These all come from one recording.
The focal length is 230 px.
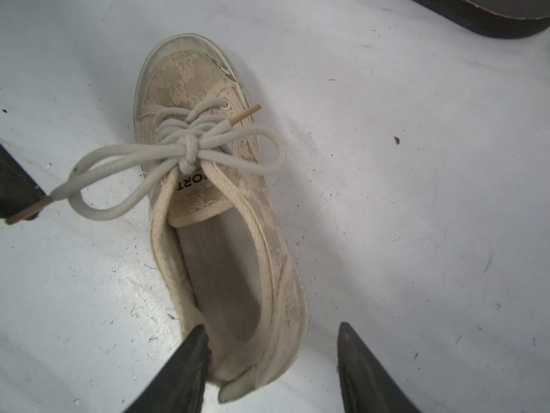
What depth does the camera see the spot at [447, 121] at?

21.3 centimetres

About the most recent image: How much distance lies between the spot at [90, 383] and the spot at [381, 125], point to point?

30.0 centimetres

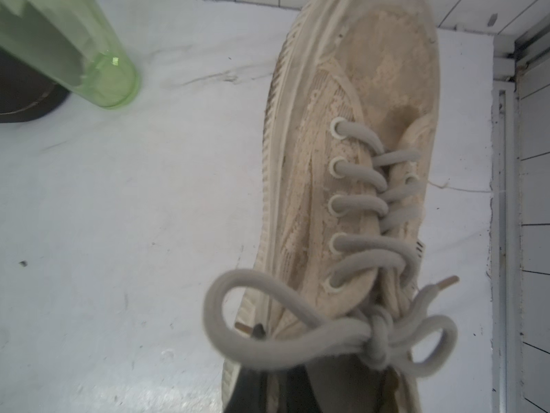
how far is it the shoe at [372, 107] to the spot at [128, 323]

26.9 centimetres

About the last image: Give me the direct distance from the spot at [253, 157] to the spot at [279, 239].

16.7 centimetres

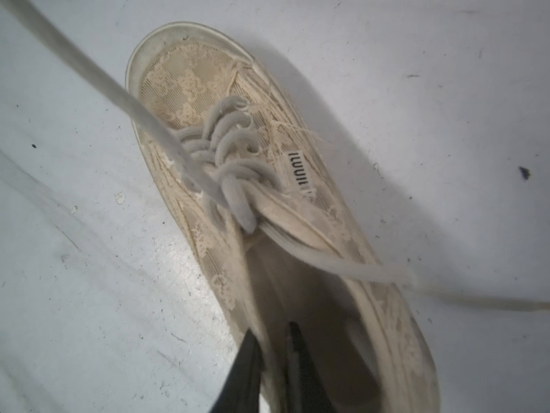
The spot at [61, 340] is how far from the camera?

17.6 centimetres

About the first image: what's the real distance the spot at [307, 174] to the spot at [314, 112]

6.0 centimetres

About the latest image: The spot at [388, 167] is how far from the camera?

14.8 centimetres

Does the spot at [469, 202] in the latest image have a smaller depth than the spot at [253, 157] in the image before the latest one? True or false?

True

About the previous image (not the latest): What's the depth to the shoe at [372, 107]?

11.4 centimetres

